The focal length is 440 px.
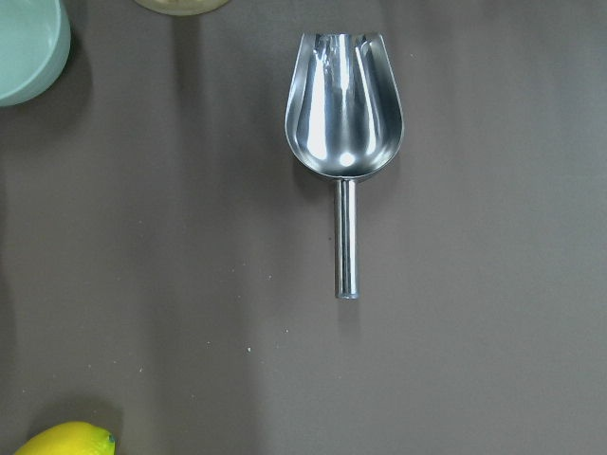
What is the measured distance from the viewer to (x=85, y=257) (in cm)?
39.2

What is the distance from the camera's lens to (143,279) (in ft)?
1.28

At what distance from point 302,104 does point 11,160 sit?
0.27m

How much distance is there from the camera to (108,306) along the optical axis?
0.39 meters

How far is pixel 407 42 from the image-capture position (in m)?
0.40

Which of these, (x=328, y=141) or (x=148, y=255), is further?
(x=148, y=255)

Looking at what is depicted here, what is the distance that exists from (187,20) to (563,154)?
36.3 cm

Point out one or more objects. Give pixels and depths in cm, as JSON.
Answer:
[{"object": "metal scoop", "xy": [345, 115], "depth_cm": 37.0}]

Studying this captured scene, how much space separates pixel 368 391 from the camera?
0.38m

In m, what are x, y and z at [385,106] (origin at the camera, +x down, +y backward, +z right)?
(-0.099, -0.364, 0.067)

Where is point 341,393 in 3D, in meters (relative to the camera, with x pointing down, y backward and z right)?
(0.147, -0.383, 0.032)

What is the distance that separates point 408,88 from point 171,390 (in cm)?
34.2

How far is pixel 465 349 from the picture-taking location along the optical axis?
38.4cm

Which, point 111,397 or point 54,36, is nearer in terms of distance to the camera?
point 54,36

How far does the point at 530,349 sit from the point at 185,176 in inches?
13.44

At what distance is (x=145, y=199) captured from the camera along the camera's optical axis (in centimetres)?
39.4

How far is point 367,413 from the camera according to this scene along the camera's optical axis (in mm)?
382
